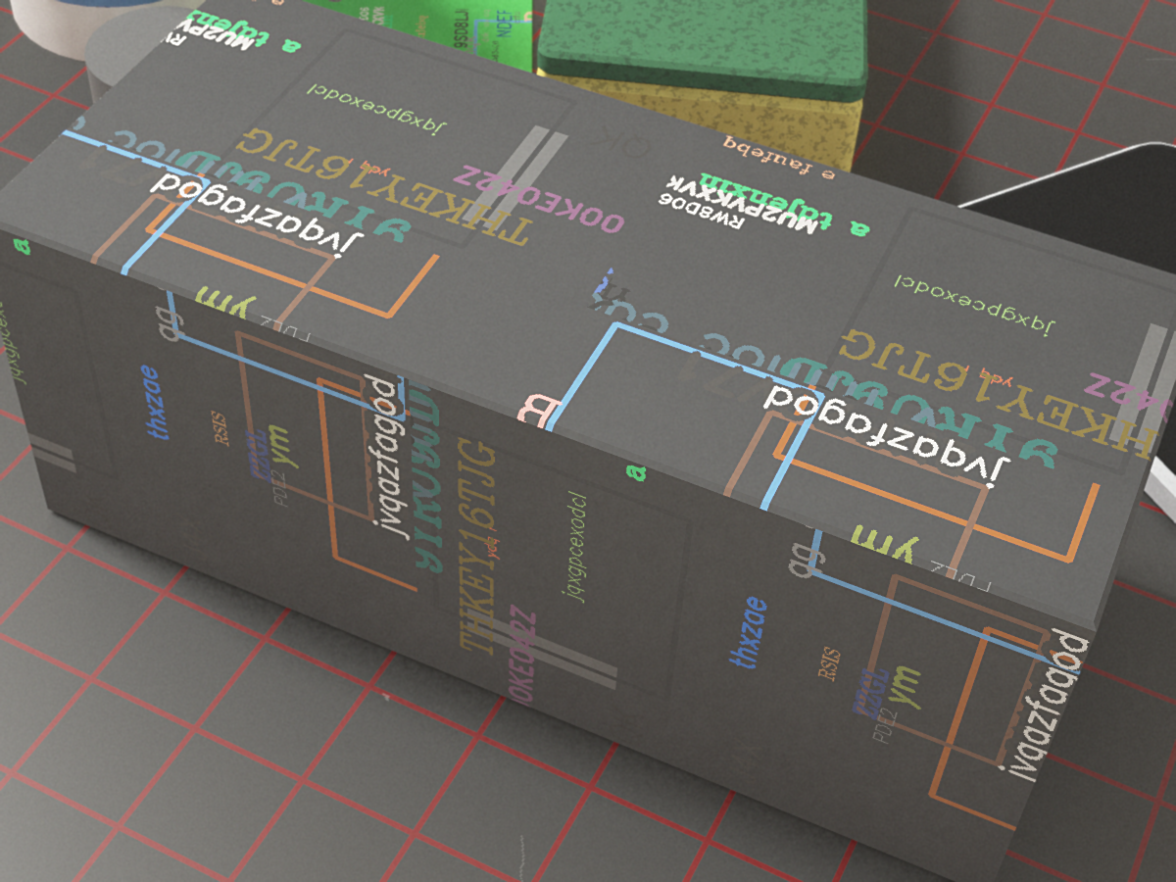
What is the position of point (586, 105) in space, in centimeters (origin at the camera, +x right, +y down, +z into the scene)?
(0.0, -5.5, 30.1)

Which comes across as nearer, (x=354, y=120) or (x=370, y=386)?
(x=370, y=386)

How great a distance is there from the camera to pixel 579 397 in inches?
10.08

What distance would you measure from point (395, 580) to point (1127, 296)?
0.121m

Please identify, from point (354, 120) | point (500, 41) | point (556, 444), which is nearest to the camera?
point (556, 444)

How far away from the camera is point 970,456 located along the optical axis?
0.252m

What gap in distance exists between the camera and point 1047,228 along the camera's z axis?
37.8 cm

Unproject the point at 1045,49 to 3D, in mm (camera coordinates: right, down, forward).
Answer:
(108, -92, 435)

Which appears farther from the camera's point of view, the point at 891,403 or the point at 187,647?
the point at 187,647

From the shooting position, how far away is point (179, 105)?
296 mm

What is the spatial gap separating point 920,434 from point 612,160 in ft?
0.233

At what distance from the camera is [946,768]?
266 millimetres

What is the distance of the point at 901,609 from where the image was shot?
0.808 ft

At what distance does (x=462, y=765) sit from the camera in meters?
0.295

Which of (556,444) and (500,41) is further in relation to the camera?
(500,41)

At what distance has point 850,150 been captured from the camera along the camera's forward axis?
38.2cm

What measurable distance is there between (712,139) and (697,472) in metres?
0.072

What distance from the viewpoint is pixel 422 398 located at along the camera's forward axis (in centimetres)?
25.9

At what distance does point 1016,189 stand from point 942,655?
0.165m

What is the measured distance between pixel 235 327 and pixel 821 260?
87 millimetres

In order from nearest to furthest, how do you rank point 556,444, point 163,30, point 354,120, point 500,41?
point 556,444
point 354,120
point 163,30
point 500,41

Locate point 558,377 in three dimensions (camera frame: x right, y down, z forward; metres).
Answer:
(-0.004, -0.009, 0.258)
